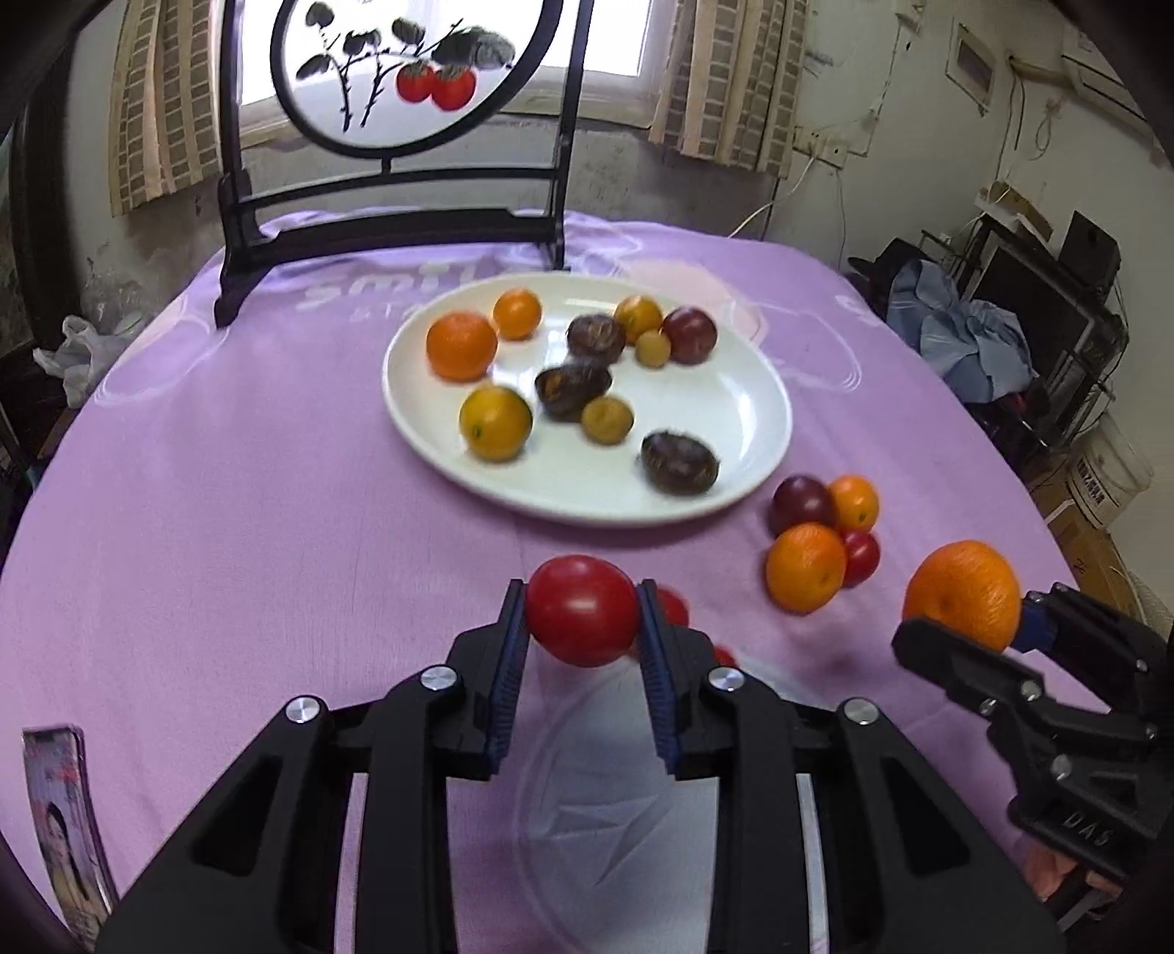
Query: Were the black framed screen swapped with the red tomato at pixel (582,611), would the black framed screen move toward the right side of the frame?
Result: Yes.
Query: Towing the red tomato at pixel (582,611) and the black framed screen away from the lens together, is the red tomato at pixel (582,611) the trailing one?
Result: Yes.
Query: If the black framed screen is towed to the left on screen, is it being pulled toward the red tomato at pixel (582,611)?
Result: No.
Query: To spot the orange at pixel (962,591) near the beginning of an edge-to-edge sweep of the photo, should the sweep begin at the right or left edge?
Result: Right.
Query: If the camera's near clipping plane were pushed steadily outward, which of the black framed screen or the orange at pixel (962,591) would get clipped first?
Result: The orange.
